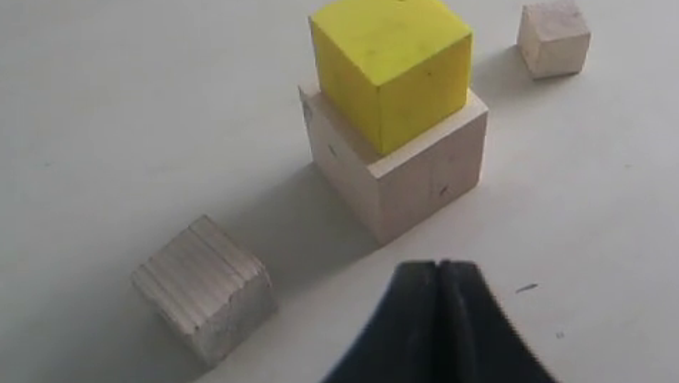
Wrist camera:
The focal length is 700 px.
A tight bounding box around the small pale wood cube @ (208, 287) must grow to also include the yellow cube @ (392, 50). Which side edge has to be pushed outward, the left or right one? right
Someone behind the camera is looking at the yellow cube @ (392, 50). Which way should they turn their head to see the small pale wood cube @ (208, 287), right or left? left
